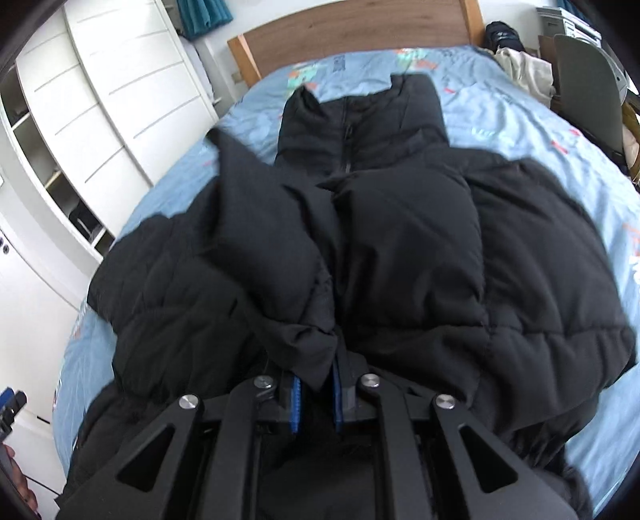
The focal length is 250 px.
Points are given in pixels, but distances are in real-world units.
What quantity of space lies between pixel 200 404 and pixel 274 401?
0.085 ft

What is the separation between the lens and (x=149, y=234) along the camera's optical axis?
31.1 cm

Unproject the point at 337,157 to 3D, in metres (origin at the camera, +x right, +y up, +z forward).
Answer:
(0.026, 0.138, 0.279)

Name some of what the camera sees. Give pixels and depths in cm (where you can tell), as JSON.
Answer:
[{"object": "chair", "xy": [588, 92]}, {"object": "large black puffer jacket", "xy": [400, 240], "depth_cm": 11.3}]

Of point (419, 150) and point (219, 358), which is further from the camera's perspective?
point (419, 150)

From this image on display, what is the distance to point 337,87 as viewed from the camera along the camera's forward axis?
0.77 meters

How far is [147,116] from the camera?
848mm

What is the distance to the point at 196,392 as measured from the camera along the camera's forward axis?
14.0 cm

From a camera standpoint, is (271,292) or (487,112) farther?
(487,112)

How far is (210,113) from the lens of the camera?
1.27m

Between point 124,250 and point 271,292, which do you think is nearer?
point 271,292

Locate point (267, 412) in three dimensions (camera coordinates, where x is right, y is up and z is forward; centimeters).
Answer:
(-1.7, -4.8, 7.0)

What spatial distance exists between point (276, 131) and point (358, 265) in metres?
0.61

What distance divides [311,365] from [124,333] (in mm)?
237

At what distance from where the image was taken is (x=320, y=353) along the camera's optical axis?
0.09 metres

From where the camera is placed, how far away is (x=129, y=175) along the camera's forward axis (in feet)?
2.80

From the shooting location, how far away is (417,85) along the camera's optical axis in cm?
24.6

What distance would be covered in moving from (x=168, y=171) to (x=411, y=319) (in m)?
1.00
